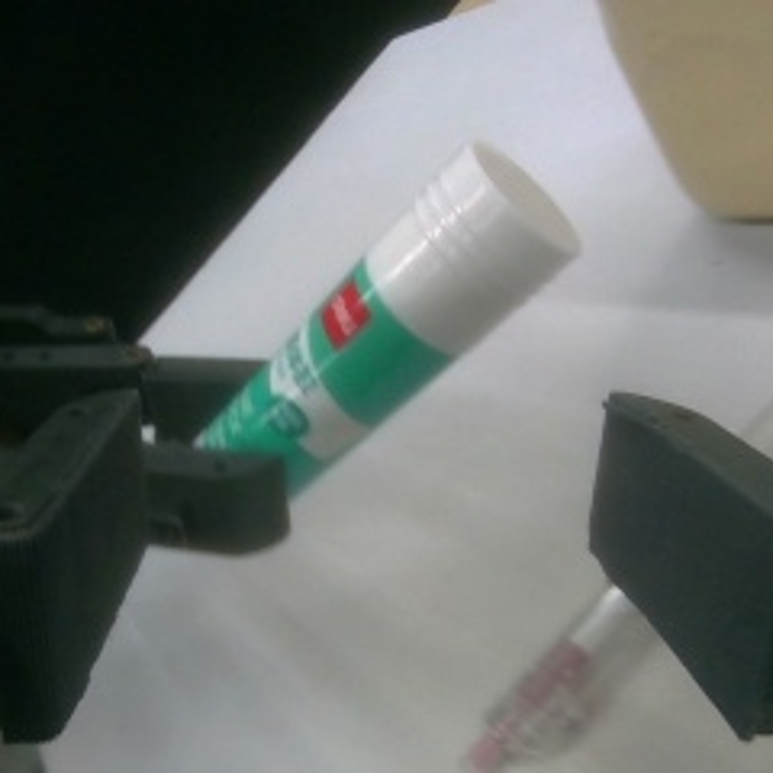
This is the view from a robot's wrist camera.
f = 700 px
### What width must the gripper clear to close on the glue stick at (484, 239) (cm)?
2.3 centimetres

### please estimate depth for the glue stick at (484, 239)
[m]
0.106 metres

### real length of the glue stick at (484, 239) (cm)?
6.9 centimetres

